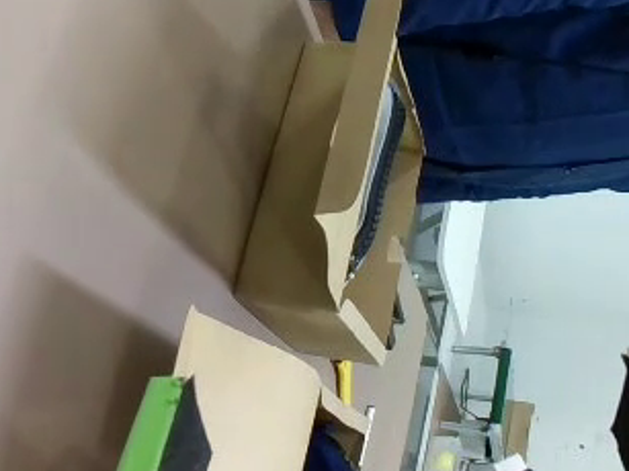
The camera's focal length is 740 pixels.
Operator: Please compare point (607, 238) and point (136, 353) and say which is nearer to the camera. Reply in plain English.
Robot: In the comparison between point (607, 238) and point (136, 353), the closer to the camera is point (136, 353).
Operator: Please compare point (470, 60) and point (609, 334) and say which is nearer to the camera. Reply in plain English.
Robot: In the comparison between point (470, 60) and point (609, 334), the closer to the camera is point (470, 60).
Operator: Please compare point (76, 60) and point (500, 54) and say which is nearer to the camera. Reply in plain English.
Robot: In the comparison between point (76, 60) and point (500, 54), the closer to the camera is point (76, 60).
Operator: Given 70 cm, is point (267, 469) nearer the camera than that?
Robot: Yes.
Operator: What is the direct line distance between point (136, 353) and point (267, 469)? Reply in plain English.
Robot: From point (136, 353) to point (267, 469) it is 10.6 cm.
Operator: Distance, point (500, 54) to point (609, 334)? Reply in plain English.
Robot: Point (500, 54) and point (609, 334) are 333.8 cm apart.
